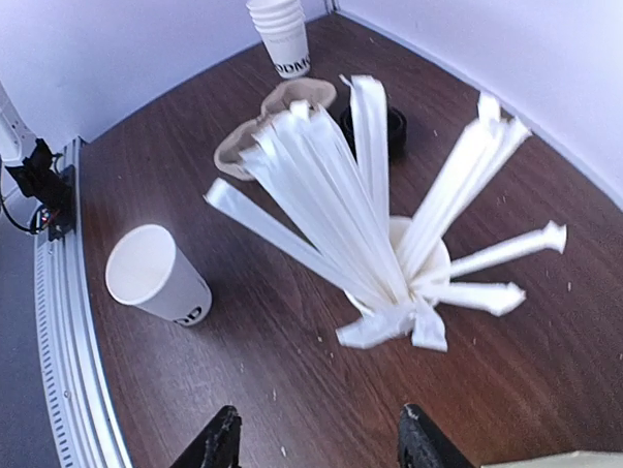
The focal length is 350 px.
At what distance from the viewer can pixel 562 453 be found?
23.7 cm

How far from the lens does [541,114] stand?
0.44 meters

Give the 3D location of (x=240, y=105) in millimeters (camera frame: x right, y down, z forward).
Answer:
(-130, -233, 602)

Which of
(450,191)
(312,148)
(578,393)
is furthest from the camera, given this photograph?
(578,393)

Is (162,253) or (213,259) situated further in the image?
(213,259)

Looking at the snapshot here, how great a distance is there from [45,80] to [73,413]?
0.67 m

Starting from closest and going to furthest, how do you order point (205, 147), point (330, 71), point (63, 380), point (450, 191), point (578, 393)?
point (450, 191) → point (578, 393) → point (63, 380) → point (205, 147) → point (330, 71)

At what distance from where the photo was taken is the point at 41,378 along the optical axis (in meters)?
0.39

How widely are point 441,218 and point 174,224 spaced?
37.9 centimetres

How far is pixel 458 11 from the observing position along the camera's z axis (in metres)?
0.47

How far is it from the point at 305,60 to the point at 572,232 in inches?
20.60

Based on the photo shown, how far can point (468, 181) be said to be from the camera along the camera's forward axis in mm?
222

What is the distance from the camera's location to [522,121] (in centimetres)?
46.2

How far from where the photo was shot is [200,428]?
1.078 feet

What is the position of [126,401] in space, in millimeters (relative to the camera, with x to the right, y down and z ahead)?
(-228, 206, 358)

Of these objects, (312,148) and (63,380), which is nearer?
(312,148)

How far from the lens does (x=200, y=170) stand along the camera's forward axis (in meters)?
0.53

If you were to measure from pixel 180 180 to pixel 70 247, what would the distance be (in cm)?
23.7

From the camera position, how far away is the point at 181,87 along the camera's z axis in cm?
69.5

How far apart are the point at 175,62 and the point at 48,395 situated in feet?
2.37

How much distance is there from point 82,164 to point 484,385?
0.81 meters

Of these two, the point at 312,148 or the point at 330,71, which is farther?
the point at 330,71

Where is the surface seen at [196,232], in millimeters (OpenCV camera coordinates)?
(-158, -2, 468)
